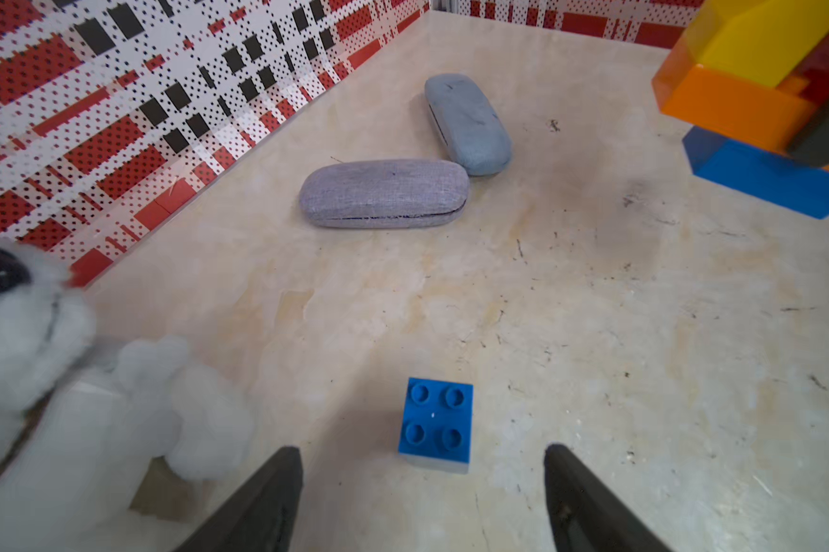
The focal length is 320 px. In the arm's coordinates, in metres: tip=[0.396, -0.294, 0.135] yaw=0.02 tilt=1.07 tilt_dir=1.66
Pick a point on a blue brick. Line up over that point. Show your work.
Blue brick: pixel (436, 421)
Where the gripper would land: (445, 488)
Gap right in the image ≈ 0.001 m
Gap up in the image ≈ 0.020 m
Image right, in the arm's axes = (cos(yaw), sin(yaw)) = (cos(0.02), sin(0.02)) = (1.000, 0.020)
Image up, in the arm's axes = (-sin(yaw), cos(yaw)) = (-0.020, 1.000)
Move = gap right × image right + gap up × image up = 0.001 × (1.000, 0.020) + 0.020 × (-0.020, 1.000) = (0.001, 0.020) m
New position = tip + move = (0.396, -0.294) + (0.001, 0.020) = (0.397, -0.274) m
Length of the move = √(0.001² + 0.020²) = 0.02002 m
Lined up before moving (within 0.02 m)? 0.02002 ≥ 0.02, so no
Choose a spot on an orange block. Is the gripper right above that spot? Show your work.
Orange block: pixel (748, 99)
Where the gripper would land: (445, 488)
Gap right in the image ≈ 0.136 m
Gap up in the image ≈ 0.116 m
Image right, in the arm's axes = (cos(yaw), sin(yaw)) = (cos(0.02), sin(0.02)) = (1.000, 0.020)
Image up, in the arm's axes = (-sin(yaw), cos(yaw)) = (-0.020, 1.000)
Move = gap right × image right + gap up × image up = 0.136 × (1.000, 0.020) + 0.116 × (-0.020, 1.000) = (0.134, 0.119) m
New position = tip + move = (0.396, -0.294) + (0.134, 0.119) = (0.530, -0.175) m
Length of the move = √(0.134² + 0.119²) = 0.179 m
Lined up (within 0.02 m)? 0.179 ≥ 0.02, so no
